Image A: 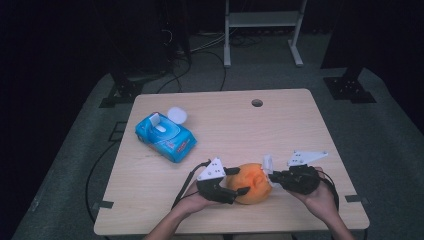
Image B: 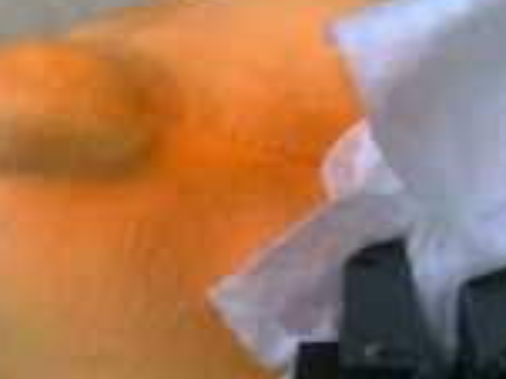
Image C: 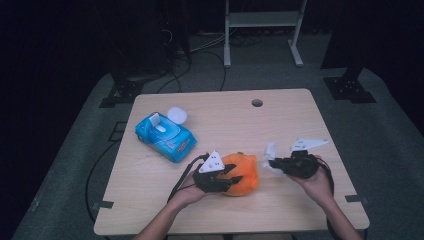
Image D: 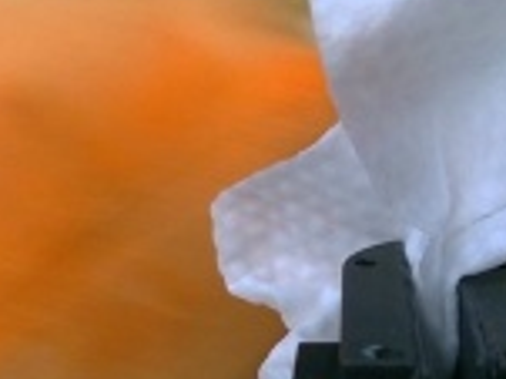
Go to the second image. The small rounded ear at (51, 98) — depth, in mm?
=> ~120mm
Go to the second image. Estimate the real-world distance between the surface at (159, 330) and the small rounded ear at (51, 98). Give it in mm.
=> ~40mm
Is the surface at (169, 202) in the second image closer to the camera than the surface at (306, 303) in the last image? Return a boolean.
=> False
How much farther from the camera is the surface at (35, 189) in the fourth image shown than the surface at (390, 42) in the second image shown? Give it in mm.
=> 44mm
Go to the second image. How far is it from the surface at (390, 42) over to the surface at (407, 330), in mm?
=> ~36mm
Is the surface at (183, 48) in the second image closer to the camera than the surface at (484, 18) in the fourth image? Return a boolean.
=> False
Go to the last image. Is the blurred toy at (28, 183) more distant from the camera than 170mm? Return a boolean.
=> False
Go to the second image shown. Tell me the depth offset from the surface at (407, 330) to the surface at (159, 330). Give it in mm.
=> ~36mm
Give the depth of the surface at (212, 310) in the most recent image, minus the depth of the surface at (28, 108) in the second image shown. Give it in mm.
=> 25mm
